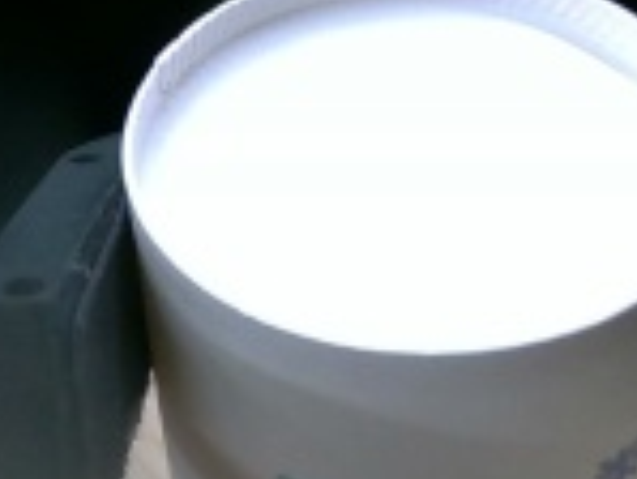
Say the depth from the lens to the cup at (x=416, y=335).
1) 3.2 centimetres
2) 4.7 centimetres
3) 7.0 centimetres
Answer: 3
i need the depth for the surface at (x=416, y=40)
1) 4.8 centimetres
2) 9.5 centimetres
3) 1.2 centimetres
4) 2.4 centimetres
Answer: 2
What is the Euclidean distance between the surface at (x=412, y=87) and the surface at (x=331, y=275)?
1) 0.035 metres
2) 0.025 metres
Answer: 2
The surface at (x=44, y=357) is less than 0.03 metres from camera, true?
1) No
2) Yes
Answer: 1
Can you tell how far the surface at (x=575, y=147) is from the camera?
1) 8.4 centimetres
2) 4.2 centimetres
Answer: 1
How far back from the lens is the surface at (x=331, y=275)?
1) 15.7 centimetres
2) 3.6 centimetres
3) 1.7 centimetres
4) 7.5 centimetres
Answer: 4
